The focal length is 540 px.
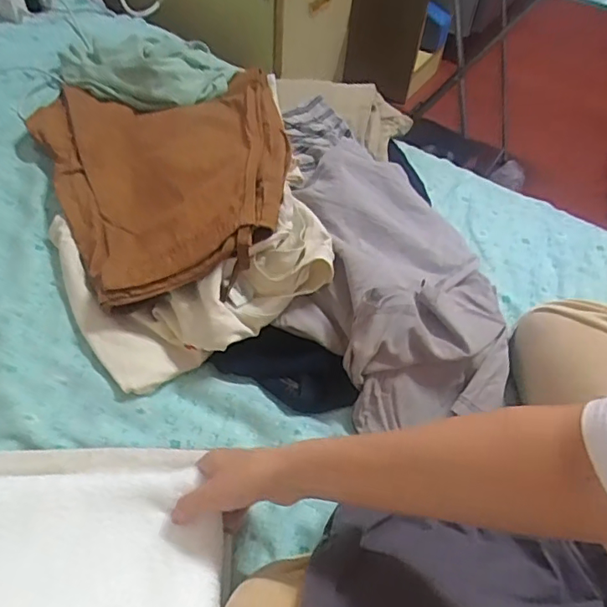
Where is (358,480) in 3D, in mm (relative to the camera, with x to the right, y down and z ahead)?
(41, 133, 405)

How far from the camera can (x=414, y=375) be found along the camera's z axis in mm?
634

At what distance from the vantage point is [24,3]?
1.126 meters

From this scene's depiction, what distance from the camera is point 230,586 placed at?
0.503 meters

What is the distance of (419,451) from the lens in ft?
1.277

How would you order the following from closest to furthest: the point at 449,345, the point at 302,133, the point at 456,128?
the point at 449,345, the point at 302,133, the point at 456,128

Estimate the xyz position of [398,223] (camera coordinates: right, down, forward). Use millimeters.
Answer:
(126, -106, 715)

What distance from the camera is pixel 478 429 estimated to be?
0.379 m

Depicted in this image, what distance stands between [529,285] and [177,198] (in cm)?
49.9

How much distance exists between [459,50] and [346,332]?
6.380 feet

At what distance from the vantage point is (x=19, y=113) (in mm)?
950

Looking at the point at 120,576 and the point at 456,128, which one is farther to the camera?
the point at 456,128

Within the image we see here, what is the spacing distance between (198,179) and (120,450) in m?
0.380

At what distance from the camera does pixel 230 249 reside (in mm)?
609

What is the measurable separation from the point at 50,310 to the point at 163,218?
18.5 cm

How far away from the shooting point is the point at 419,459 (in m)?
0.387

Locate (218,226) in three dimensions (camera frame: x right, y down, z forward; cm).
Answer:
(-9.8, -9.0, 63.0)

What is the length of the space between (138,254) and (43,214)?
22.4cm

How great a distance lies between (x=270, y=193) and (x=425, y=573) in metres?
0.433

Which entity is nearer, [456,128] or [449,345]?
[449,345]

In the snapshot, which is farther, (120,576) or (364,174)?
(364,174)

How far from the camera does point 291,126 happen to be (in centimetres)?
90.1

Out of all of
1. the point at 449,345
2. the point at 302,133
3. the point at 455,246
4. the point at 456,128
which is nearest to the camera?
the point at 449,345
